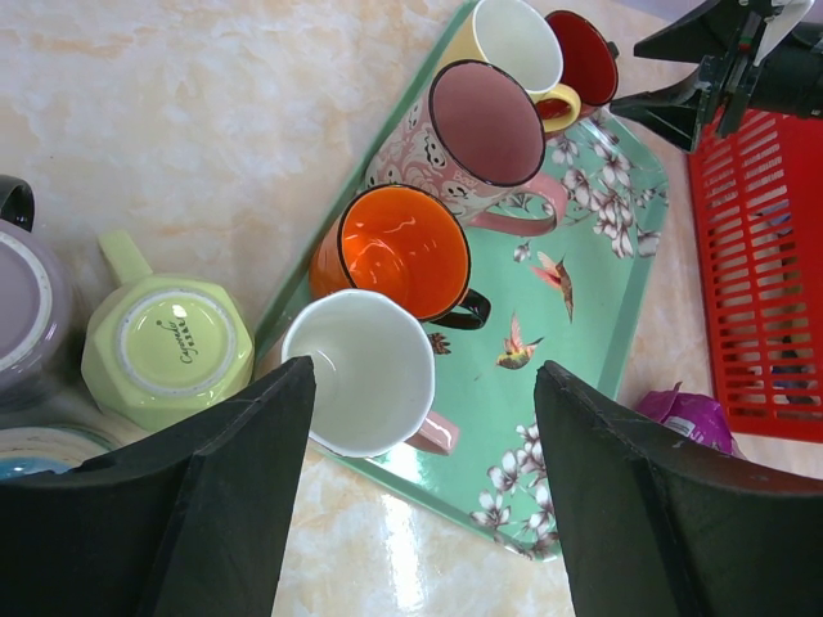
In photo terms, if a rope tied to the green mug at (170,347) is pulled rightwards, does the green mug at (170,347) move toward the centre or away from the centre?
toward the centre
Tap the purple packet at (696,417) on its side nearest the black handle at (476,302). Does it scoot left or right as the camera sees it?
right
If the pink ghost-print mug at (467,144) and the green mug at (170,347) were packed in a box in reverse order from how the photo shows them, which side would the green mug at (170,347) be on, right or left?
right
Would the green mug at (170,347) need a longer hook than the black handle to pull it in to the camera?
no
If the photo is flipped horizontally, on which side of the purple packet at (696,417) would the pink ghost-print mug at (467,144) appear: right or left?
right
